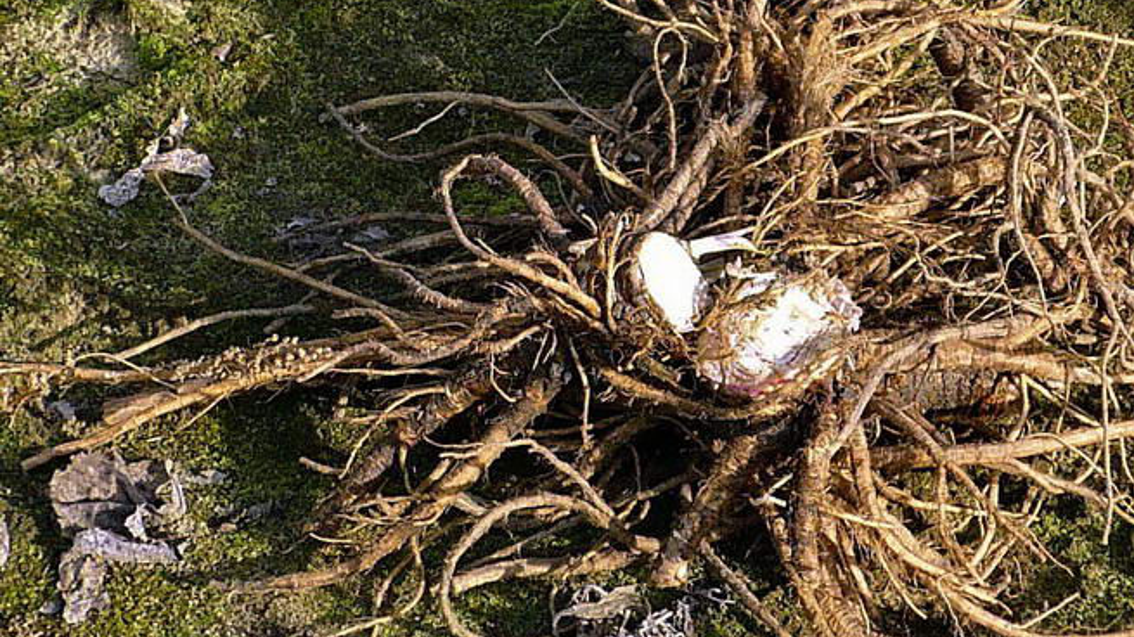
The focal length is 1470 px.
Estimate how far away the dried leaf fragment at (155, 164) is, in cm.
298.0
